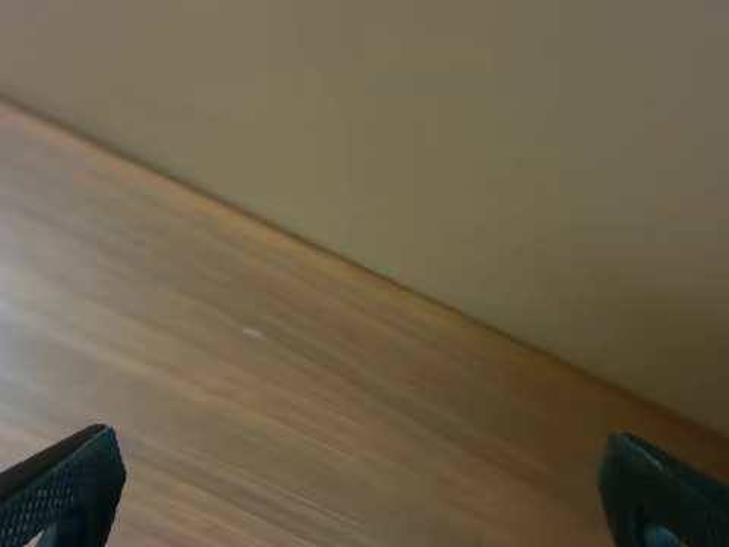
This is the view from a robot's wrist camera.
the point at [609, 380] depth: 0.527 m
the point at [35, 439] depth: 0.341 m
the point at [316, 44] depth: 0.312 m
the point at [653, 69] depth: 0.260 m
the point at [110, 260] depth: 0.416 m
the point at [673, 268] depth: 0.369 m
